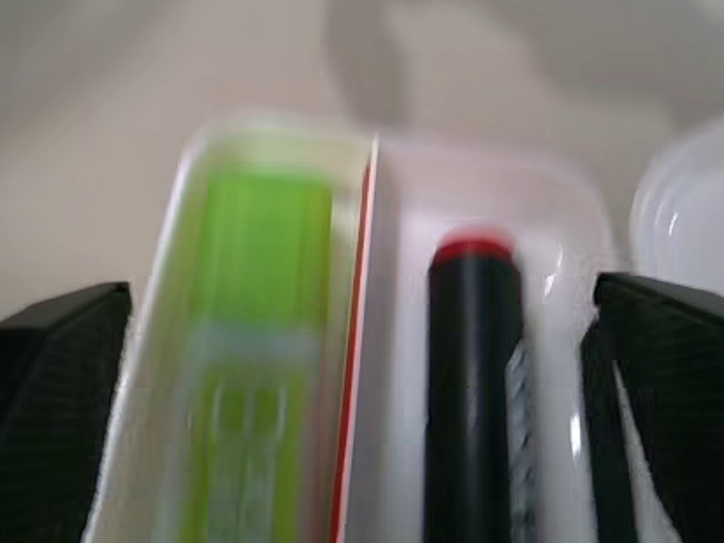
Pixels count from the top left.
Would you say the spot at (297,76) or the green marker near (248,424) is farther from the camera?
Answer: the spot at (297,76)
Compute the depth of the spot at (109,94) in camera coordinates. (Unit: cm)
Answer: about 16.5 centimetres
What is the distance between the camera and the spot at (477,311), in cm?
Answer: about 13.9 centimetres
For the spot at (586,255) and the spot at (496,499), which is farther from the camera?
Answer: the spot at (586,255)
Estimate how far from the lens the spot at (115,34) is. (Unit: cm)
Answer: about 17.7 centimetres
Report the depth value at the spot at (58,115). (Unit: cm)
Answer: about 15.9 centimetres
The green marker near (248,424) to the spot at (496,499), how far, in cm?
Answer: about 4.5 centimetres
